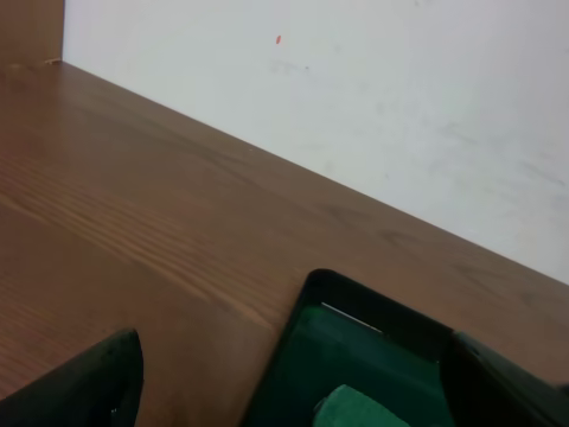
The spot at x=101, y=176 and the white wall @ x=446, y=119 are 459 mm apart.
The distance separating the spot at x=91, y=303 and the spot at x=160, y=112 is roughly 418 mm.
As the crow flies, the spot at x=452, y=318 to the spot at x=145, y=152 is 425 mm.
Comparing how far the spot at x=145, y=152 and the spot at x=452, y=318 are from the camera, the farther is the spot at x=145, y=152.
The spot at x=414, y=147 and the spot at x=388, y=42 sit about 154 mm from each other.
